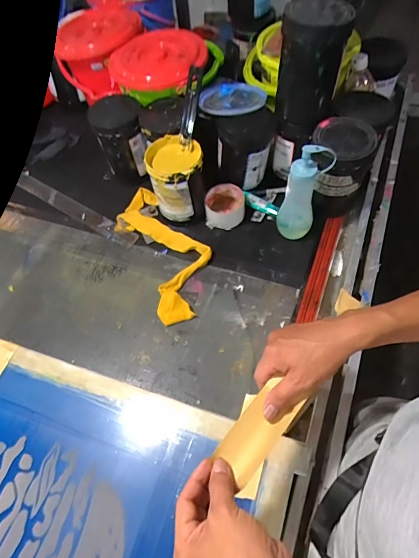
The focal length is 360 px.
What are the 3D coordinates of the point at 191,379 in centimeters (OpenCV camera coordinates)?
(-3.0, 16.8, 60.8)

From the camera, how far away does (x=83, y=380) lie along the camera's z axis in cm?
57.9

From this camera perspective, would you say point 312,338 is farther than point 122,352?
No

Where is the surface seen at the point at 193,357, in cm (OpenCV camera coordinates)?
(-2.7, 13.5, 62.4)

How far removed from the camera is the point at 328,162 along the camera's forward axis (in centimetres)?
60.8

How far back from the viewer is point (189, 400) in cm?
59.0

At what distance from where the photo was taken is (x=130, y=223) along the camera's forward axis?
75.7 cm

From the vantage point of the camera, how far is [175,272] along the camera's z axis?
2.344ft

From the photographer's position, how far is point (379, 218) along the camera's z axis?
717 millimetres

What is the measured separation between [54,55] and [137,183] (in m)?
0.33

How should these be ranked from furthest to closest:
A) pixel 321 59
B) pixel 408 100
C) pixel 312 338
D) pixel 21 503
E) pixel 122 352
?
1. pixel 408 100
2. pixel 122 352
3. pixel 321 59
4. pixel 21 503
5. pixel 312 338

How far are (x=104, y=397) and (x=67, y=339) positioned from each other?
15.2 centimetres

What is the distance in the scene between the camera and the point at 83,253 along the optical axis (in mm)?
749

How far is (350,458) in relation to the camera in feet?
1.53

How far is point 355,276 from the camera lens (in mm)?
660

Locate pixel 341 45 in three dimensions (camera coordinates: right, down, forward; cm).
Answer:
(19.6, -34.7, 54.0)

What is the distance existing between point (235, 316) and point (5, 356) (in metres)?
0.40

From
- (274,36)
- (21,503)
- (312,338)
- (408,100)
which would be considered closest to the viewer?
(312,338)

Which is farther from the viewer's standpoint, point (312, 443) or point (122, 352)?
point (122, 352)

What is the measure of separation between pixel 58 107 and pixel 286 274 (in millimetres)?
726

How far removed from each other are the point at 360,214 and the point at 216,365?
0.42m

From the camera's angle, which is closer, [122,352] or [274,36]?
[122,352]

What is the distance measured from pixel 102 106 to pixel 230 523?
0.72 metres
